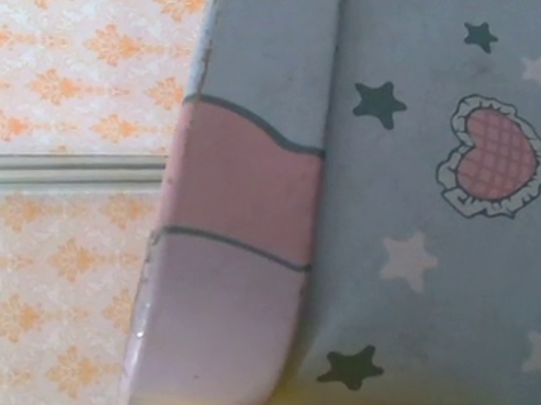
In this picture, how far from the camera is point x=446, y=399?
73 mm
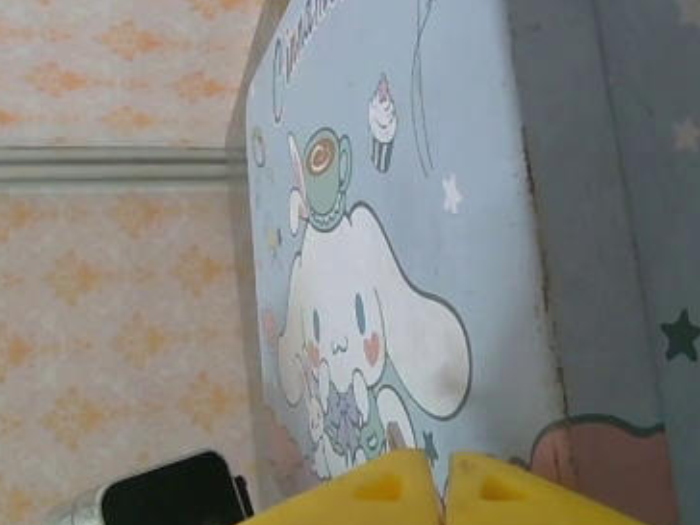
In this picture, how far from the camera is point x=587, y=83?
97 mm
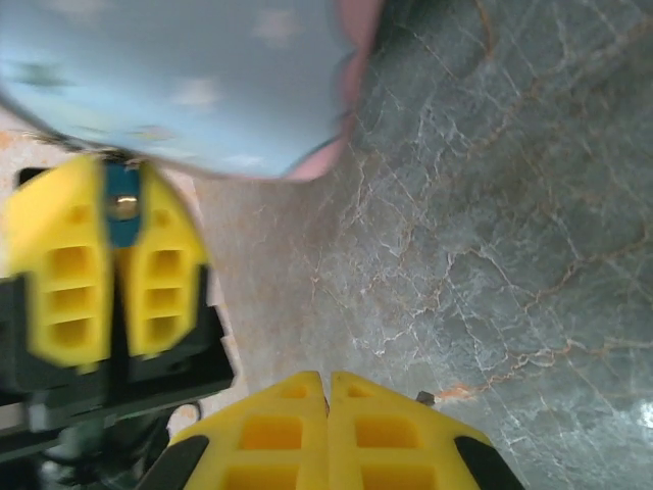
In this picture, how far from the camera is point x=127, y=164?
119 mm
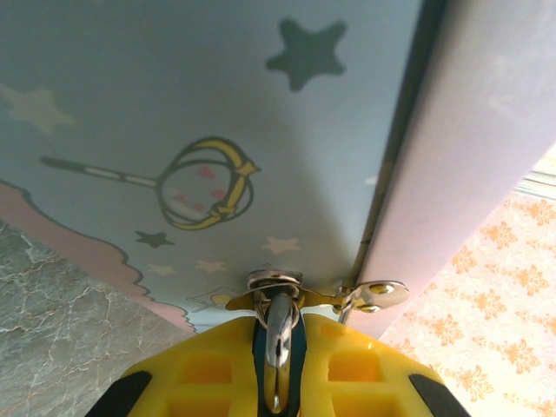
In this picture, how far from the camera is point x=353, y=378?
71 mm
